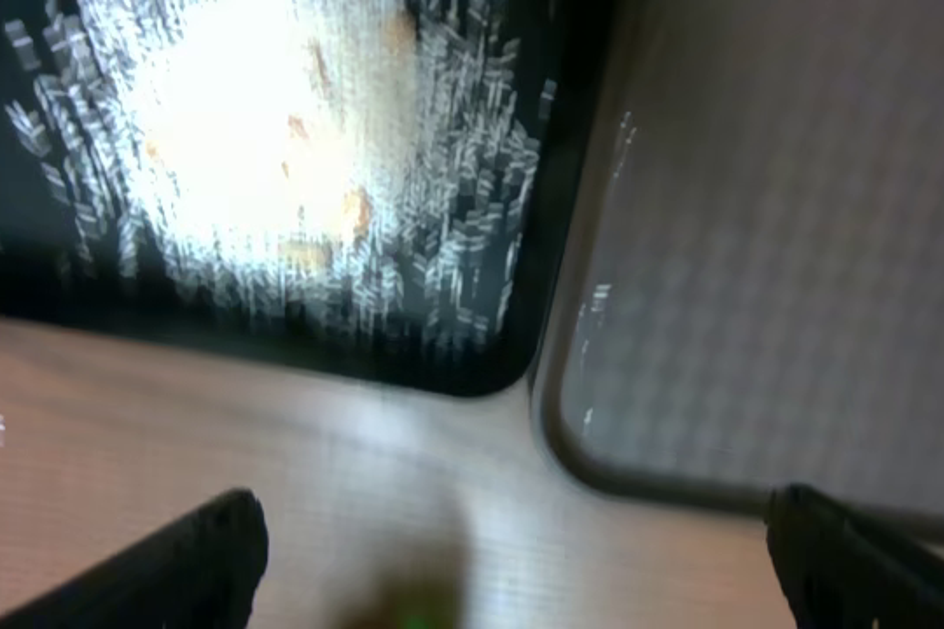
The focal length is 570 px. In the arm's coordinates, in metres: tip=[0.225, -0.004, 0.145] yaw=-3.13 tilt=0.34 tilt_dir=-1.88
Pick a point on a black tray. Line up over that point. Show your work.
Black tray: pixel (6, 280)
Going straight down, the gripper lands at: (470, 347)
Offset right in the picture ~ -0.183 m
Offset up in the picture ~ 0.029 m
Picture right, in the arm's axes = (cos(yaw), sin(yaw)) = (cos(-3.13), sin(-3.13)) = (-1.000, -0.012)
Picture up, in the arm's axes = (-sin(yaw), cos(yaw)) = (0.012, -1.000)
Move = offset right * picture right + offset up * picture up = -0.183 * (-1.000, -0.012) + 0.029 * (0.012, -1.000) = (0.183, -0.027) m
Goal = tip + move = (0.225, -0.004) + (0.183, -0.027) = (0.408, -0.031) m
Distance to move = sqrt(0.183**2 + (-0.027)**2) = 0.185 m
Lined up already (within 0.02 m)? 0.185 >= 0.02, so no
